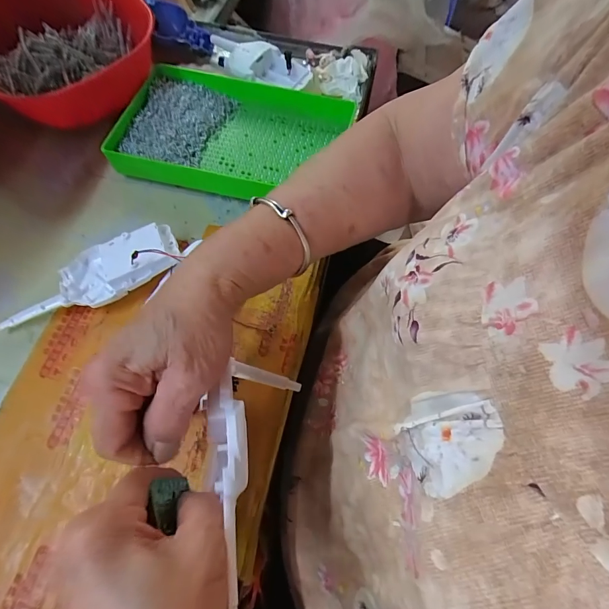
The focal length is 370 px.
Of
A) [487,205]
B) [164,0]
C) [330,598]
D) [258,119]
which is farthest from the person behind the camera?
[164,0]

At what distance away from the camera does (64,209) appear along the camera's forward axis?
0.40 metres

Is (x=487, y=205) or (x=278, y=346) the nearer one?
(x=487, y=205)

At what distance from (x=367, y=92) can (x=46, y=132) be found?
14.87 inches

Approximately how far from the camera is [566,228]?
15.2cm

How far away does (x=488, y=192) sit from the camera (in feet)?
0.68

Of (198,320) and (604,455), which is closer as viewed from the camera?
(604,455)

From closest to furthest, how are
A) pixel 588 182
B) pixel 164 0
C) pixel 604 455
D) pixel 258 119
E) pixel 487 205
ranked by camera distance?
pixel 604 455 < pixel 588 182 < pixel 487 205 < pixel 258 119 < pixel 164 0

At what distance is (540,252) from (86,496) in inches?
13.14

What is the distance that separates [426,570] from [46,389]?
31.3 cm

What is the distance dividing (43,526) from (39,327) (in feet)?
0.54

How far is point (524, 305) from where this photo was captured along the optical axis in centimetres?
16.5

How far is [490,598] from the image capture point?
0.473 ft

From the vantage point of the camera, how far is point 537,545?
0.14m

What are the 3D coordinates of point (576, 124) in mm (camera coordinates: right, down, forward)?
(120, -80, 163)

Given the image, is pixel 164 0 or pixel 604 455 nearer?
pixel 604 455

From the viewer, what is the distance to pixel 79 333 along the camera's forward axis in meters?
0.34

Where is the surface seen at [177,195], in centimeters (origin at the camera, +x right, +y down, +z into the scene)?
(-13.7, -11.8, 40.6)

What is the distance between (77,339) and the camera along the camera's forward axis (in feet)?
1.10

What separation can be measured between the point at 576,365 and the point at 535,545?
2.80 inches

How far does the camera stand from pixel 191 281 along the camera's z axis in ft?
0.72

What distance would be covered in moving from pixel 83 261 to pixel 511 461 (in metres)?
0.38

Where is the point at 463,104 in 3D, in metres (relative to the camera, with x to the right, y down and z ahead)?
(0.097, -0.122, 0.227)
